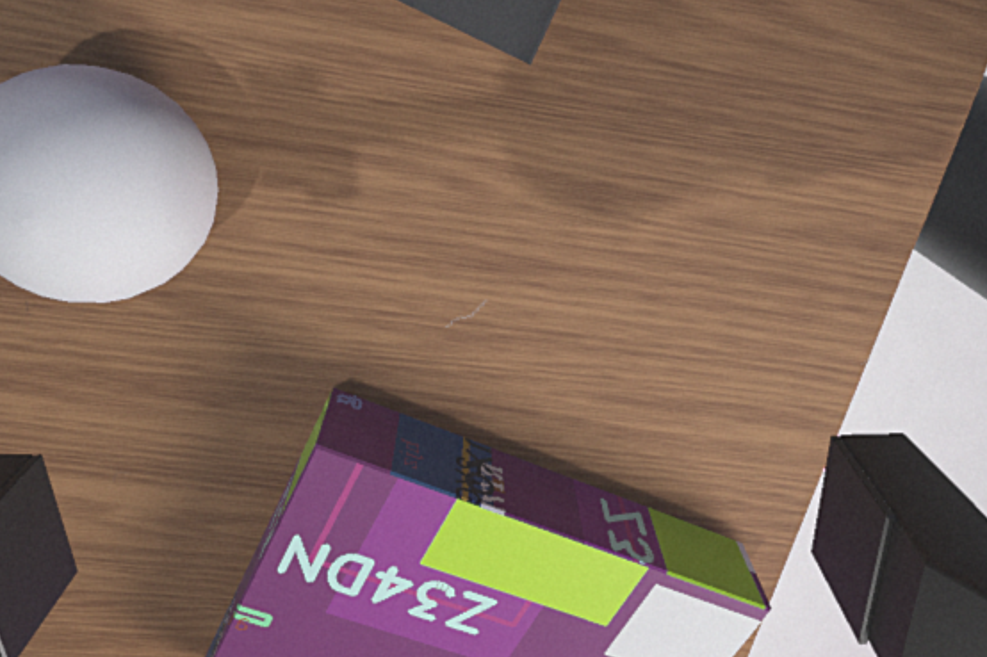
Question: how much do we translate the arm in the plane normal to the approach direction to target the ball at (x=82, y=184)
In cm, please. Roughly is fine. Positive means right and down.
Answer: (-8, -3)

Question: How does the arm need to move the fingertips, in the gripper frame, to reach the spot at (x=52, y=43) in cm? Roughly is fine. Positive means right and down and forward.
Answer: (-11, -5, 12)

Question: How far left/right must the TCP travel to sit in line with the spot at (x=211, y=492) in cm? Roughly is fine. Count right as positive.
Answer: -9

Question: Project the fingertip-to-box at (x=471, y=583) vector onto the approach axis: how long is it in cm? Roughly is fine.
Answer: 9

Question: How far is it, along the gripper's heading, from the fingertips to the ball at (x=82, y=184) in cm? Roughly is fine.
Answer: 7

